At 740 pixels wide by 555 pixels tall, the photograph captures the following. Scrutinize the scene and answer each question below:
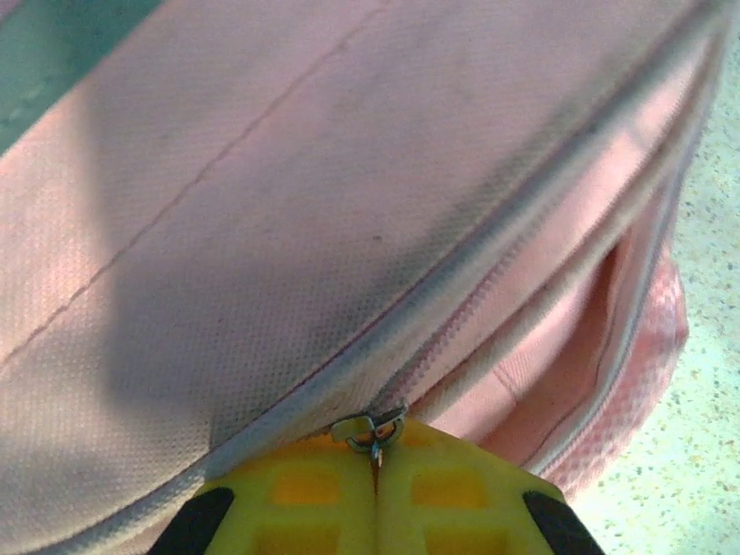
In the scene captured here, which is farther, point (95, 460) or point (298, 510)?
point (95, 460)

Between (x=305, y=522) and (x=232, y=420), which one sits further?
(x=232, y=420)

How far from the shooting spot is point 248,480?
66 mm

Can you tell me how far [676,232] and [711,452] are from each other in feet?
0.384

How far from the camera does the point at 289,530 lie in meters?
0.058

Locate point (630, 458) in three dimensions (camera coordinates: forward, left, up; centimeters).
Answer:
(21.7, -12.7, -8.9)

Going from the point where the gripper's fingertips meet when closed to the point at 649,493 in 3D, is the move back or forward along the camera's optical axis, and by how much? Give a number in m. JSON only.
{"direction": "forward", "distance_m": 0.128}

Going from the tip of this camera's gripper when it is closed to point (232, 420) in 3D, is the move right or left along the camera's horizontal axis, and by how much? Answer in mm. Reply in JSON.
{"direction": "left", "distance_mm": 26}

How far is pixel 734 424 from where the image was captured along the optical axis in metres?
0.239

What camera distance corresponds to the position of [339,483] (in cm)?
6.5

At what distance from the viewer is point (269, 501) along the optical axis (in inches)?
2.41

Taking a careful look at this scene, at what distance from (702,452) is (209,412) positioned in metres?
0.260

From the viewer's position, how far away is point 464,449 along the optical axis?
0.075 meters

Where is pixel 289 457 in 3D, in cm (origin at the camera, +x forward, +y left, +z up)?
(7.3, 1.3, -2.9)

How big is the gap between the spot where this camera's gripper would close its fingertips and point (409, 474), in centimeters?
2.6

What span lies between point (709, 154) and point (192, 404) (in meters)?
0.272

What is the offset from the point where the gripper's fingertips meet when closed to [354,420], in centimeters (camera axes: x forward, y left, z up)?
(-1.1, 0.4, 0.8)

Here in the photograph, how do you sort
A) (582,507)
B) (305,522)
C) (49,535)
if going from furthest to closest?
(582,507)
(49,535)
(305,522)

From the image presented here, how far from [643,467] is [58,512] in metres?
0.242

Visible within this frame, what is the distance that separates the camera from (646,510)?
0.723 feet

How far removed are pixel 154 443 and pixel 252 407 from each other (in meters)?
0.019

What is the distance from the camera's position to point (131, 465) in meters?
0.081

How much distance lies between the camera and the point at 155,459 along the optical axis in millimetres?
81

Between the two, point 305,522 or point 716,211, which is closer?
point 305,522

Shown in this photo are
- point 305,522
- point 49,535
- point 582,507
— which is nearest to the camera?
point 305,522

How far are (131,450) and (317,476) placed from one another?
0.038 m

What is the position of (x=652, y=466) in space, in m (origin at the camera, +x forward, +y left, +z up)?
(0.221, -0.141, -0.094)
